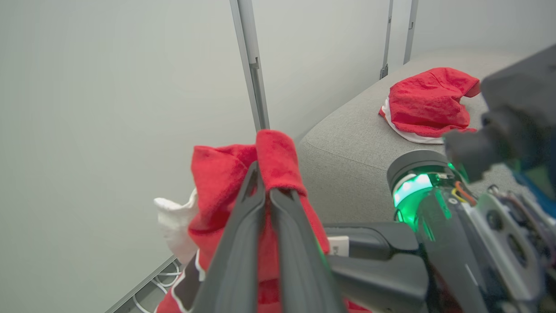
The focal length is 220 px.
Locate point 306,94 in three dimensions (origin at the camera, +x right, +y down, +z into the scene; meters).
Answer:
(0.116, -0.253, 0.910)

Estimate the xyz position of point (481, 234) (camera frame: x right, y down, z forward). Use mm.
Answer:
(77, 29, 83)

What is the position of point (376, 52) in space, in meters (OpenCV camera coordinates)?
(0.593, -0.627, 1.329)

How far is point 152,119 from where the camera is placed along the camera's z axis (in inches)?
19.08

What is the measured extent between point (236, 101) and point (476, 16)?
1.260 meters

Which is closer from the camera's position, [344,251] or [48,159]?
[344,251]

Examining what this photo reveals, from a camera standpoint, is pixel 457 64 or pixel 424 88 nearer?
pixel 424 88

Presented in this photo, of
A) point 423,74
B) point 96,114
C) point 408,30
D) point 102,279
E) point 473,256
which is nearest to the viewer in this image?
point 473,256

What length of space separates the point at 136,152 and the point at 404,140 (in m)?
0.561

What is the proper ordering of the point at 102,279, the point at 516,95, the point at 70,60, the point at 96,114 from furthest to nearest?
the point at 102,279
the point at 96,114
the point at 70,60
the point at 516,95

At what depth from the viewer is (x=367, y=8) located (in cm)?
109.1

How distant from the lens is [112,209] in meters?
0.472

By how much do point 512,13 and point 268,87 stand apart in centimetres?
115.0

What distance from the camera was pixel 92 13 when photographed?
356 mm

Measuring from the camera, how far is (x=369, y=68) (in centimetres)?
131.5

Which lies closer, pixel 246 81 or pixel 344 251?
pixel 344 251

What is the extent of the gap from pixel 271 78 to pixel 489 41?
113.0 cm

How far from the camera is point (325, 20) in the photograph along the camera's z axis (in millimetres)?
859

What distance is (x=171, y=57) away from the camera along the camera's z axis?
1.569ft

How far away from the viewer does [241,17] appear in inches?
23.06

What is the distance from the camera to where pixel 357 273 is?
7.9 cm

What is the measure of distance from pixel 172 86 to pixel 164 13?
14.6 centimetres

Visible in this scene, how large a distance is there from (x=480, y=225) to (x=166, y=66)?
1.813ft
